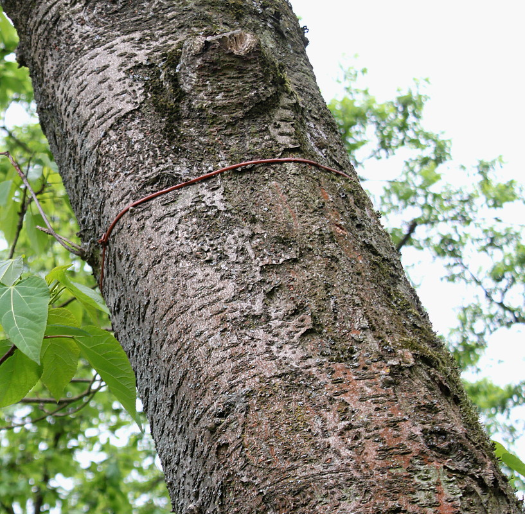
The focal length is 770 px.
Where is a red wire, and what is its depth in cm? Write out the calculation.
Pixel: (200, 178)
Edges: (98, 239), (339, 170)
Apparent size = √((339 - 98)² + (239 - 170)²) = 251 px
True size ≈ 27.3 cm
Distance = focal length · true size / apparent size = 770 · 27.3 / 251 = 83.7 cm
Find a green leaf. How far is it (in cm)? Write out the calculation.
Pixel: (111, 366)
Edges: (87, 326), (141, 429)
Apparent size = √((141 - 87)² + (429 - 326)²) = 116 px
True size ≈ 12.3 cm
Distance = focal length · true size / apparent size = 770 · 12.3 / 116 = 81.6 cm
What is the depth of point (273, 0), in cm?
100.2
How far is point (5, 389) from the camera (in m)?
0.80
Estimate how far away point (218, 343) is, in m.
0.70
